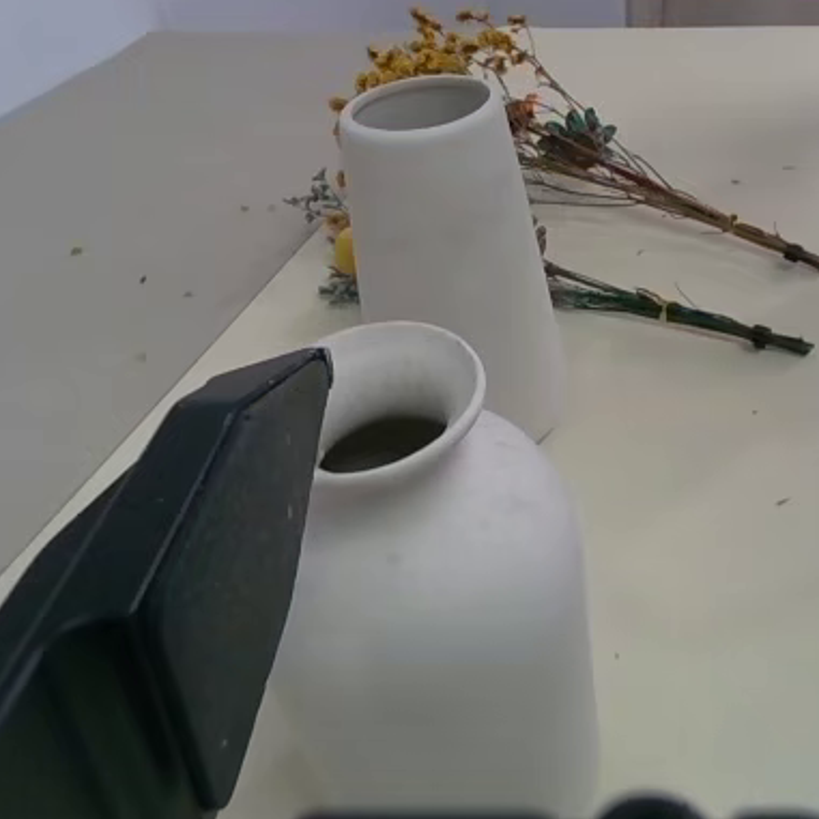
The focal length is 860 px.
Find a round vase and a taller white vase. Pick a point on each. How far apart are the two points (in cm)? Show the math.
Round vase: pixel (430, 678), depth ~ 16.4 cm
Taller white vase: pixel (450, 259), depth ~ 28.5 cm
Offset across the image ~ 8.9 cm
Depth offset = 28.5 - 16.4 = 12.1 cm
Total distance = sqrt(offset across the image**2 + depth offset**2) = sqrt(8.9**2 + 12.1**2) = 15.0 cm
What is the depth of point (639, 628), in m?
0.270
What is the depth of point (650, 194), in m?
0.472
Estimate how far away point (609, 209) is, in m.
0.488
